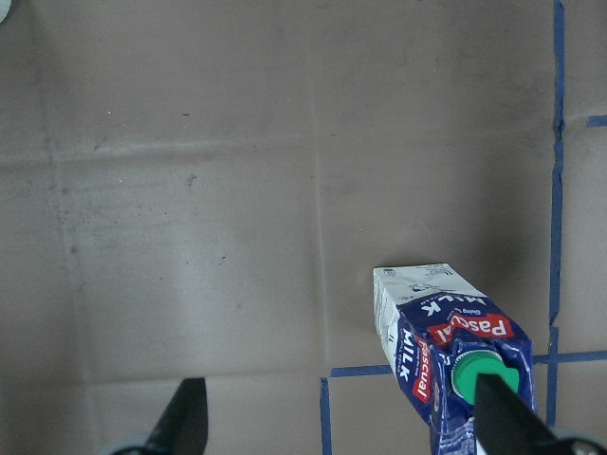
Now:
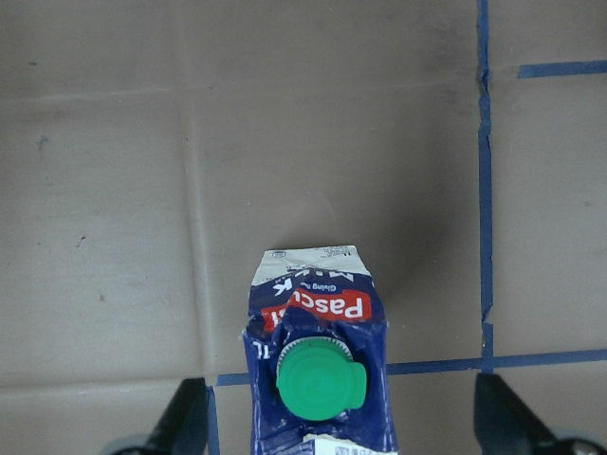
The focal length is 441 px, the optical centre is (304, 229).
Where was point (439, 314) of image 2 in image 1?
[515, 319]
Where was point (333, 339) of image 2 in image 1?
[491, 351]
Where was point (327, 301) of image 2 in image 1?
[477, 322]
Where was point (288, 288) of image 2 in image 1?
[438, 310]
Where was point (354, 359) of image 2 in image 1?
[507, 365]
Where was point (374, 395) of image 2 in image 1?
[524, 390]
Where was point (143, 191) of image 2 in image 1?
[275, 220]
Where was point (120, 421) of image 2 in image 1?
[249, 406]
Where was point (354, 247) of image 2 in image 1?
[448, 266]
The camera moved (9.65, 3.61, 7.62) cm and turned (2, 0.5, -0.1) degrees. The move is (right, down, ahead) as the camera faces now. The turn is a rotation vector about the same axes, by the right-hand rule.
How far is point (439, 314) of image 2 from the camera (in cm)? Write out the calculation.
Match in image 1: (515, 319)
Lens distortion: small
Without the rotation = (515, 319) rotated by (-2, -0.5, 0.1) degrees = (512, 335)
Disparity in x = 512 - 439 = 73 px
Pixels from centre = 512 - 304 = 208 px
Depth = (focal length * move right - pixels from centre * move ahead) / disparity = (441 * 9.65 - 208 * 7.62) / 73 = (4255.65 - 1584.96) / 73 = 2670.69 / 73 = 36.6 cm
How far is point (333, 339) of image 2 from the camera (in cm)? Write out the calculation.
Match in image 1: (491, 351)
Lens distortion: small
Without the rotation = (491, 351) rotated by (-2, -0.5, 0.1) degrees = (488, 368)
Disparity in x = 488 - 333 = 155 px
Pixels from centre = 488 - 304 = 184 px
Depth = (focal length * move right - pixels from centre * move ahead) / disparity = (441 * 9.65 - 184 * 7.62) / 155 = (4255.65 - 1402.08) / 155 = 2853.57 / 155 = 18.4 cm
